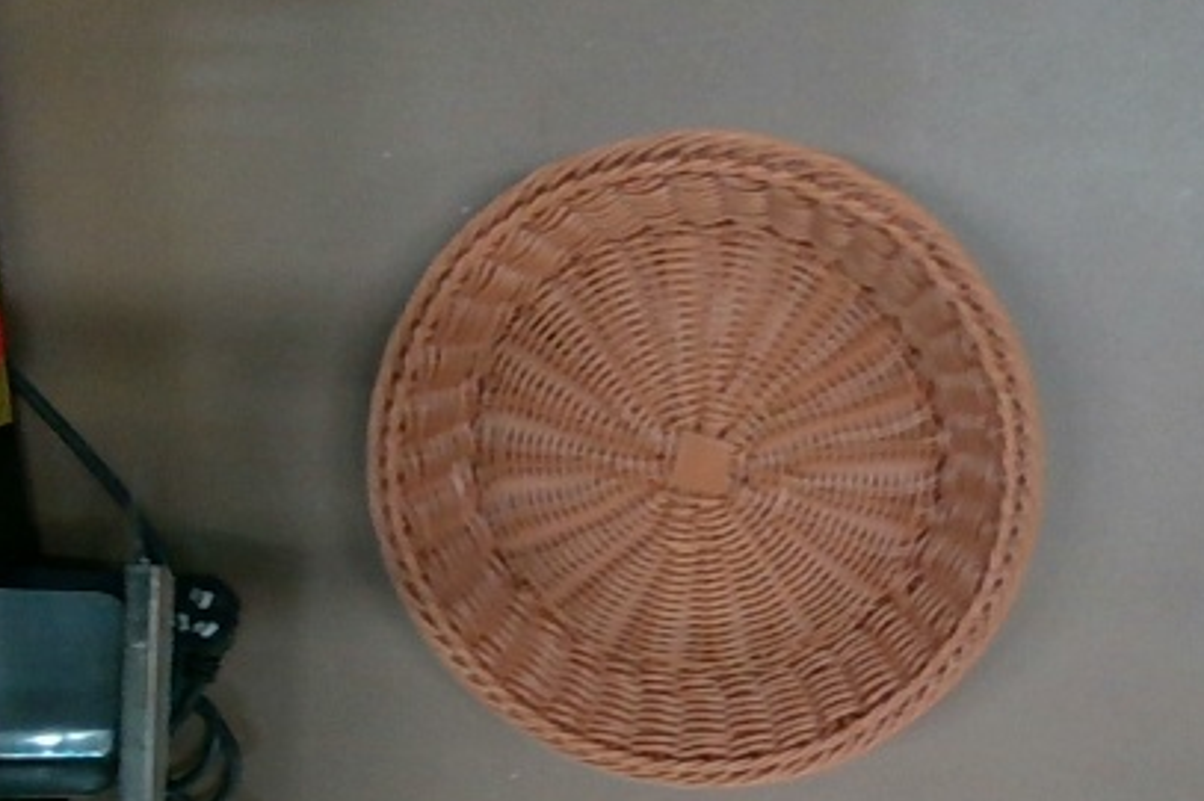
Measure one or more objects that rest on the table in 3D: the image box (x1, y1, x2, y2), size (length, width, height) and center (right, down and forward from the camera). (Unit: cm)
1. round brown wicker basket: [370, 133, 1041, 786]; [28.1, 28.0, 5.9]; [4.4, 3.2, 52.2] cm

